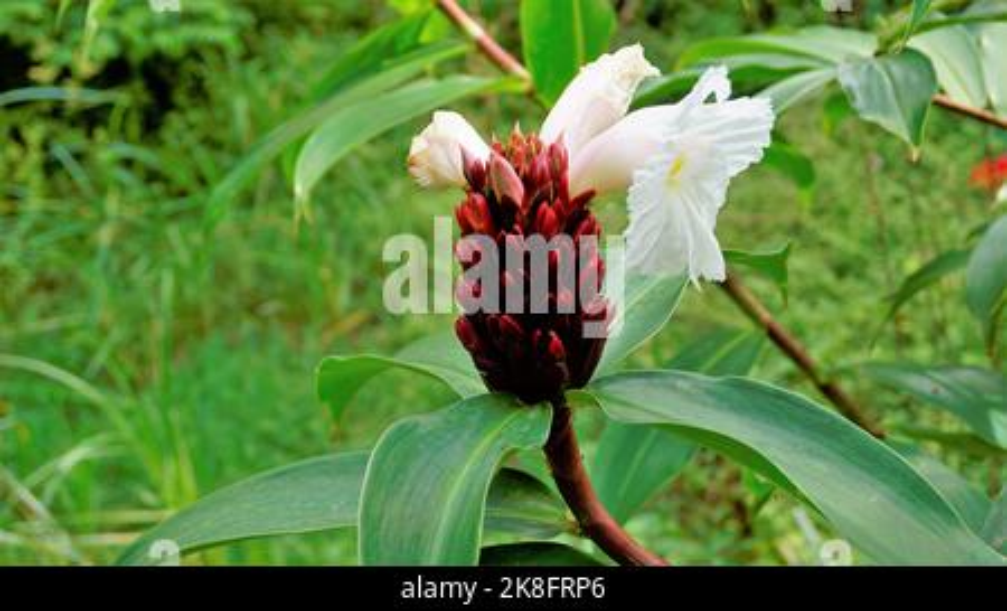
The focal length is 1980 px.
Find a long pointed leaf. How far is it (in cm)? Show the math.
Pixel: (806, 462)
Opposite edges: (609, 377), (999, 560)
Size in the image = sqrt((999 - 609)^2 + (560 - 377)^2) = 431 px
True size ≈ 14.3 cm
Distance = focal length * true size / size in the image = 1980 * 14.3 / 431 = 65.7 cm
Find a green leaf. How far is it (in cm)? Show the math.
Pixel: (327, 506)
Opposite edges: (117, 560), (556, 497)
Size in the image = sqrt((556 - 117)^2 + (560 - 497)^2) = 443 px
True size ≈ 16.5 cm
Distance = focal length * true size / size in the image = 1980 * 16.5 / 443 = 73.7 cm
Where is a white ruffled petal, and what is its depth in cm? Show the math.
Pixel: (692, 177)
Opposite edges: (654, 271), (728, 83)
Size in the image = sqrt((728 - 654)^2 + (271 - 83)^2) = 202 px
True size ≈ 6.8 cm
Distance = focal length * true size / size in the image = 1980 * 6.8 / 202 = 66.7 cm
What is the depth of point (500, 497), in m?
0.76
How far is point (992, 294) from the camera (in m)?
0.86
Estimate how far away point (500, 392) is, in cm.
70.4
